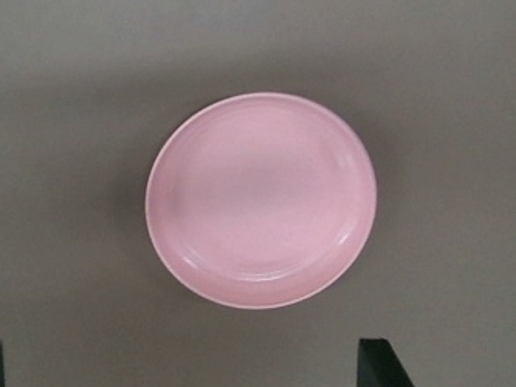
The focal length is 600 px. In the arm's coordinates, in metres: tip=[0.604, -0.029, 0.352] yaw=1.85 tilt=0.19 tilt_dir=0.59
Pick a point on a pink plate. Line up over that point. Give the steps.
Pink plate: pixel (262, 189)
Going straight down, the gripper lands at: (182, 87)
Gap right in the picture ≈ 0.068 m
Gap up in the picture ≈ -0.093 m
Picture right, in the arm's axes = (cos(yaw), sin(yaw)) = (cos(1.85), sin(1.85)) = (-0.276, 0.961)
Picture up, in the arm's axes = (-sin(yaw), cos(yaw)) = (-0.961, -0.276)
Move = gap right · picture right + gap up · picture up = 0.068 · (-0.276, 0.961) + (-0.093) · (-0.961, -0.276) = (0.071, 0.091) m
New position = tip + move = (0.604, -0.029) + (0.071, 0.091) = (0.675, 0.062) m
Length of the move = √(0.071² + 0.091²) = 0.115 m
Lined up before the move (within 0.02 m)? 0.115 ≥ 0.02, so no
